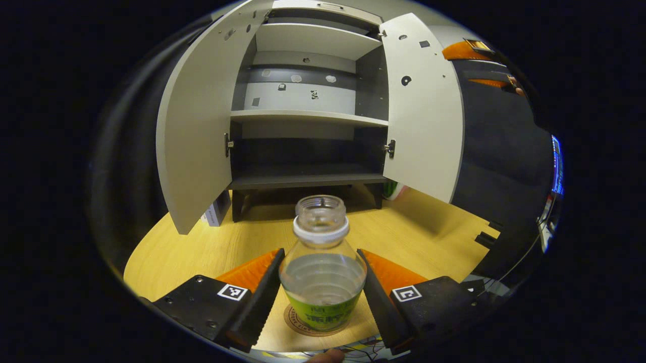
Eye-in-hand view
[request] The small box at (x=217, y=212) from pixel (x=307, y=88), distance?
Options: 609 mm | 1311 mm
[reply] 609 mm
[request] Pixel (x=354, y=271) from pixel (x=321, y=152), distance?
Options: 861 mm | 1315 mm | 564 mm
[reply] 564 mm
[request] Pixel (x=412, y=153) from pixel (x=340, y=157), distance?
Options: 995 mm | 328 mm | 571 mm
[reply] 328 mm
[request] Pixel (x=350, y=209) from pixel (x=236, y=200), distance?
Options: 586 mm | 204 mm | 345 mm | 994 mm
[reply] 345 mm
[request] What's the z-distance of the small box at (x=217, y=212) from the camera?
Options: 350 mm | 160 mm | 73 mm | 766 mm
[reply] 350 mm
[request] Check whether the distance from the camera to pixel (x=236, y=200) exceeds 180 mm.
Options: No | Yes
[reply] Yes
